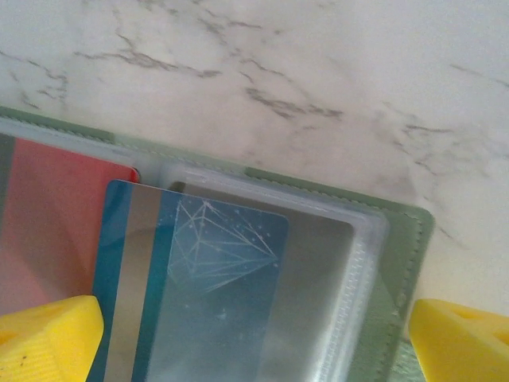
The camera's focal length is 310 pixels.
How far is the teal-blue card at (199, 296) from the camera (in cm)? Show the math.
True span ≈ 5.2 cm
Endpoints: (94, 279), (270, 308)
Apparent span = sqrt((270 - 94)^2 + (308 - 279)^2) = 178 px
Distance = focal length * true span / apparent span = 310 * 5.2 / 178 = 9.1 cm
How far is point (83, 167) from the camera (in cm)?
8.8
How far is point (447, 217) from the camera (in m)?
0.094
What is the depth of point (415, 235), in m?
0.095
